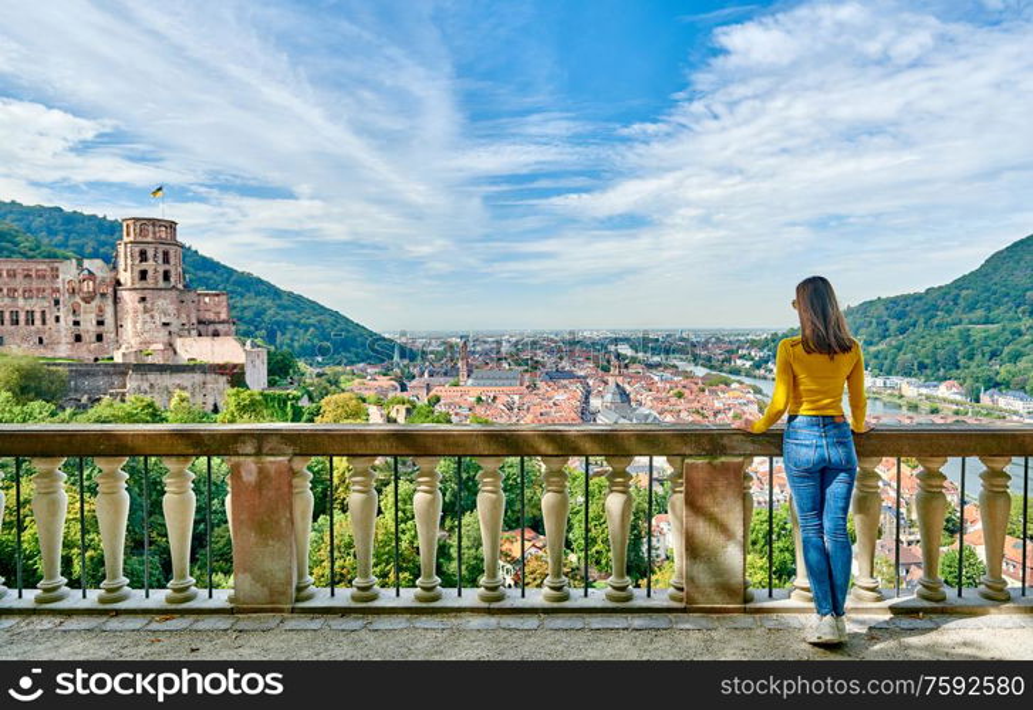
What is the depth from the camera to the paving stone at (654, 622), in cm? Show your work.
Opposite edges: (632, 622), (671, 622)
Physical size across the line of sight: about 19.4 cm
Size in pixels = 671 - 632 = 39 px
Focal length: about 690 px
Distance from the camera = focal length * physical size / size in pixels = 690 * 19.4 / 39 = 343.2 cm
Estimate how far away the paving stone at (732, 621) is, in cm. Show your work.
Opposite edges: (713, 621), (757, 621)
Physical size across the line of sight: about 22.3 cm
Size in pixels = 757 - 713 = 44 px
Distance from the camera = focal length * physical size / size in pixels = 690 * 22.3 / 44 = 349.7 cm
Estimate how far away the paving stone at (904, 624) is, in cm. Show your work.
Opposite edges: (872, 623), (937, 626)
Physical size across the line of sight: about 32.2 cm
Size in pixels = sqrt((937 - 872)^2 + (626 - 623)^2) = 65 px
Distance from the camera = focal length * physical size / size in pixels = 690 * 32.2 / 65 = 341.8 cm
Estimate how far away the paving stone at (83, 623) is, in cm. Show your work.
Opposite edges: (61, 624), (104, 622)
Physical size across the line of sight: about 21.7 cm
Size in pixels = sqrt((104 - 61)^2 + (624 - 622)^2) = 43 px
Distance from the camera = focal length * physical size / size in pixels = 690 * 21.7 / 43 = 348.2 cm
